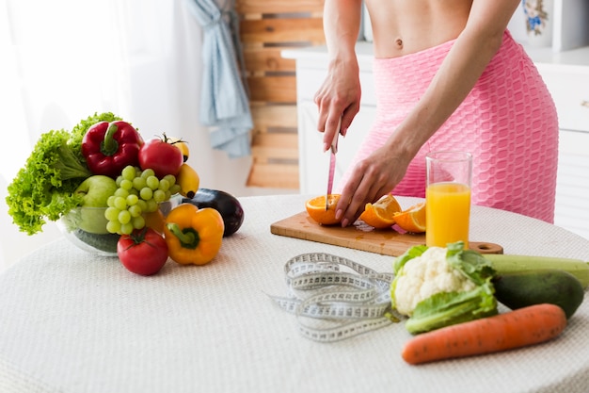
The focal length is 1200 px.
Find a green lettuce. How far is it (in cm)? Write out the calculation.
Pixel: (51, 177)
Endpoints: (19, 228), (94, 114)
Size in the image = √((94 - 19)² + (228 - 114)²) = 136 px
True size ≈ 22.0 cm
Distance from the camera = focal length · true size / size in the image = 1200 · 22.0 / 136 = 194.1 cm
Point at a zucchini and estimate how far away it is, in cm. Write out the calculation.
Pixel: (539, 289)
Endpoints: (494, 286), (584, 293)
Size in the image = √((584 - 494)² + (293 - 286)²) = 90 px
True size ≈ 12.6 cm
Distance from the camera = focal length · true size / size in the image = 1200 · 12.6 / 90 = 168.0 cm
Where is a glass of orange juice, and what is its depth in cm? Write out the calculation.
Pixel: (448, 198)
Endpoints: (445, 246), (450, 151)
Size in the image = √((450 - 445)² + (246 - 151)²) = 95 px
True size ≈ 14.8 cm
Distance from the camera = focal length · true size / size in the image = 1200 · 14.8 / 95 = 186.9 cm
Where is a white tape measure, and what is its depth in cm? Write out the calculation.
Pixel: (336, 297)
Endpoints: (287, 286), (400, 318)
Size in the image = √((400 - 287)² + (318 - 286)²) = 117 px
True size ≈ 17.2 cm
Distance from the camera = focal length · true size / size in the image = 1200 · 17.2 / 117 = 176.4 cm
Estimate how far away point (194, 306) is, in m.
1.81
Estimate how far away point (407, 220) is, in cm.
201.5
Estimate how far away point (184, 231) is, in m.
1.96
